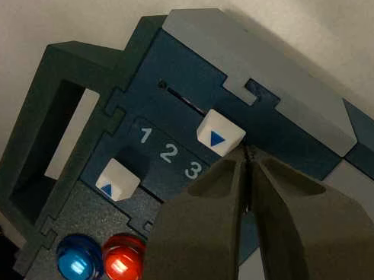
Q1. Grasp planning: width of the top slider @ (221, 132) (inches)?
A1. Around 0.7 in, I'd say.

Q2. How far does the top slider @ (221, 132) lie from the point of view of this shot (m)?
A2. 0.140 m from the camera.

